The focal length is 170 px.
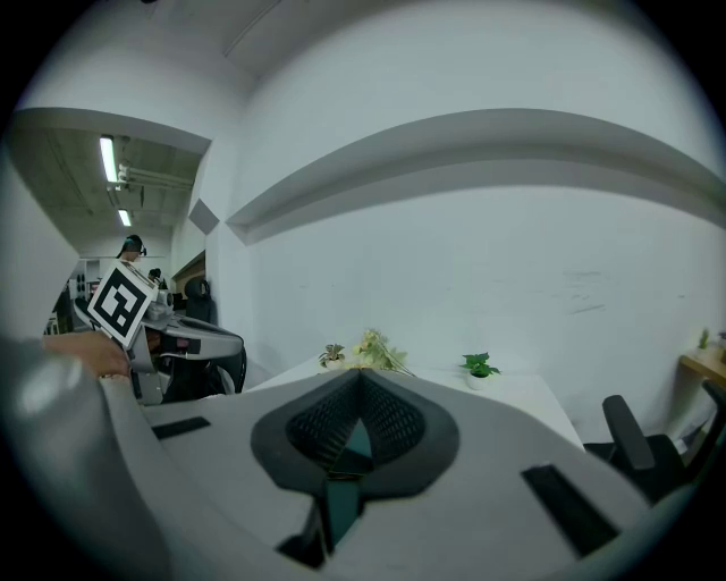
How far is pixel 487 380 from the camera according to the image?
35.7 cm

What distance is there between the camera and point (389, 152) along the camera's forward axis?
47.0 cm

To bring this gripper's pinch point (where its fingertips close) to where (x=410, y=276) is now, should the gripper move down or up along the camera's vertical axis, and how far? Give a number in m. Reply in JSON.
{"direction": "up", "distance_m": 0.088}

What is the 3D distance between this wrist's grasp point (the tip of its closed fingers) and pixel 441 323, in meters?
0.458

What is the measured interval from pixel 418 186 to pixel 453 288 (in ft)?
1.115

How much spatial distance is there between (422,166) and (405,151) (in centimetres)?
7.3

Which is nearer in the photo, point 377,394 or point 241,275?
point 377,394

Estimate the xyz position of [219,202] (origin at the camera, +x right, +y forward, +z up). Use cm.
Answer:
(-91.2, 82.1, 53.4)

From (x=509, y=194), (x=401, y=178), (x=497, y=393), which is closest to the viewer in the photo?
(x=497, y=393)

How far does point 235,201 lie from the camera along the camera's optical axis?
78.6 centimetres

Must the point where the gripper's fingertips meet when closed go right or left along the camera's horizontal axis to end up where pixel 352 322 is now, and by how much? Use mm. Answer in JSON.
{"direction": "left", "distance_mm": 41}

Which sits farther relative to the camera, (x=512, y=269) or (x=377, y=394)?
(x=512, y=269)

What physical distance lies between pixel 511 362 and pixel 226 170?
173.0cm

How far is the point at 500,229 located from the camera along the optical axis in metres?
0.393

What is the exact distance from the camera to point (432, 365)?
1.670ft

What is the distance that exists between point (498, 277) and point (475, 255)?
88mm

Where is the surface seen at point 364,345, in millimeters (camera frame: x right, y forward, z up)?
(0, 540, -189)

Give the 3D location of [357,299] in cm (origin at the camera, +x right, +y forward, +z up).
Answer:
(-2.5, 62.5, -4.2)

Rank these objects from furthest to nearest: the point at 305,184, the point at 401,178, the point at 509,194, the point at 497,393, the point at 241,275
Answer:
the point at 241,275
the point at 305,184
the point at 401,178
the point at 509,194
the point at 497,393

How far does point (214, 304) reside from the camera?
3.023 ft

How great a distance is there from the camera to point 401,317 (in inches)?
21.73

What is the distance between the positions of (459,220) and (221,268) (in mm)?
1240

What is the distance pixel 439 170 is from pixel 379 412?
616mm

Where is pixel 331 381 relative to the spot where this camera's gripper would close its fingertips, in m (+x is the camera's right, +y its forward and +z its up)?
(-0.012, -0.017, -0.001)

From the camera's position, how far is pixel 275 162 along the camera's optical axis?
59.7 cm

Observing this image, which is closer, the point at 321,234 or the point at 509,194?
the point at 509,194

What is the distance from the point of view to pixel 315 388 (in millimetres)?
81
